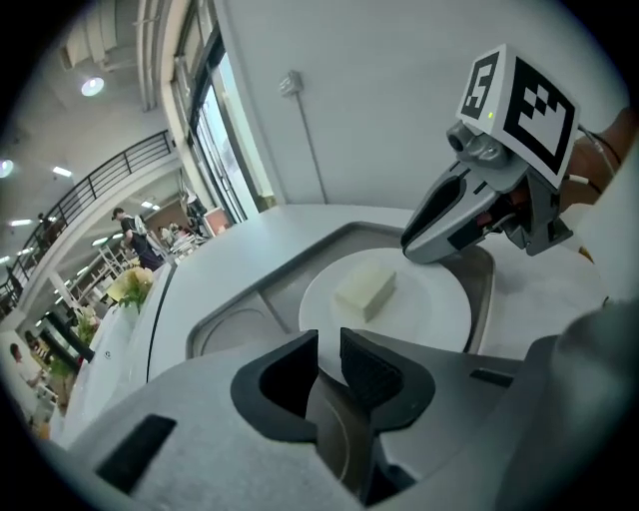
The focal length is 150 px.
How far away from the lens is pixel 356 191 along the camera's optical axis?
0.53 meters

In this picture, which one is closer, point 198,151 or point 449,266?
point 449,266

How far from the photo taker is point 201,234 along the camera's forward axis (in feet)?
9.90

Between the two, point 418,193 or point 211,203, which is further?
point 211,203

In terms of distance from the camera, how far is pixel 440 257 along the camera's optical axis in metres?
0.13

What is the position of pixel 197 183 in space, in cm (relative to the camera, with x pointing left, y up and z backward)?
(294.2, 169.9, -277.1)

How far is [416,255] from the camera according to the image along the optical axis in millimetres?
142

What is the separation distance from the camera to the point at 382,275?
0.455 ft

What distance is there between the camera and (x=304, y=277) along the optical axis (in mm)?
201

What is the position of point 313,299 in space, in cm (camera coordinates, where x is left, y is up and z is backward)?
(0.9, -4.5, -14.7)

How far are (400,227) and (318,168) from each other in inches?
18.69

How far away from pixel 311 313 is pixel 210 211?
3723 millimetres

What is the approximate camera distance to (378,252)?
0.17 meters

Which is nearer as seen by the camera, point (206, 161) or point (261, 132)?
point (261, 132)

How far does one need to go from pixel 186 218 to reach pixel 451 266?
4450 mm

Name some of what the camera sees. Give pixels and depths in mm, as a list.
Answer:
- food [365, 292]: 131 mm

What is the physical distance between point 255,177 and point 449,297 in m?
1.75

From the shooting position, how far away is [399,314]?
124mm
